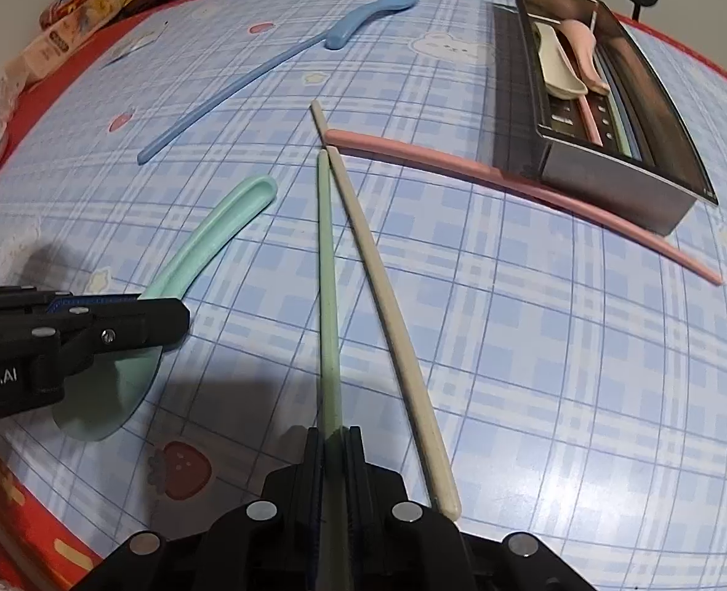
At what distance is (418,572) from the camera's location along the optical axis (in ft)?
0.18

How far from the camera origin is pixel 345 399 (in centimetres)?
13.3

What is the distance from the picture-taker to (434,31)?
25.5 centimetres

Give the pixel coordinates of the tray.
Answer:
(635, 116)

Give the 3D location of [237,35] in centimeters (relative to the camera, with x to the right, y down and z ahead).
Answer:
(-11.5, -26.3, 29.5)

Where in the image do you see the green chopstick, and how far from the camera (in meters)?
(327,300), 0.151 meters

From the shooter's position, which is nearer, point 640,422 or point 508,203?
point 640,422

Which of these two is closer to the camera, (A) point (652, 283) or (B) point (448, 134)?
(A) point (652, 283)

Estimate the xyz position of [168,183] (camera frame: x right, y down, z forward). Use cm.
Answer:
(-11.4, -7.0, 19.9)

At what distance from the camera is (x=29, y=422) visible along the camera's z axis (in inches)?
5.46

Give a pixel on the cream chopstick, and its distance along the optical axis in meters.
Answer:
(383, 314), 0.143 meters

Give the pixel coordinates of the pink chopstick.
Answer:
(488, 168)

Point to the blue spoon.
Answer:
(370,12)

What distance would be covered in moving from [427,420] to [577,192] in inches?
4.99

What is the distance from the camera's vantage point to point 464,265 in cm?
15.3

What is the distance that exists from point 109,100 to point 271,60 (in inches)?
7.53

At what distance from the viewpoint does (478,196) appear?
0.552 ft

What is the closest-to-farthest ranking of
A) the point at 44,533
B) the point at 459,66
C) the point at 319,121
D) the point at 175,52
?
1. the point at 44,533
2. the point at 319,121
3. the point at 459,66
4. the point at 175,52

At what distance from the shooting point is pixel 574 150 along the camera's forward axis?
134 millimetres

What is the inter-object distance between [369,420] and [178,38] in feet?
1.49

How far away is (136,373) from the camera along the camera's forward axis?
0.448 feet

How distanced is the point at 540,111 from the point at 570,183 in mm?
37

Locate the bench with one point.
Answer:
(548, 375)
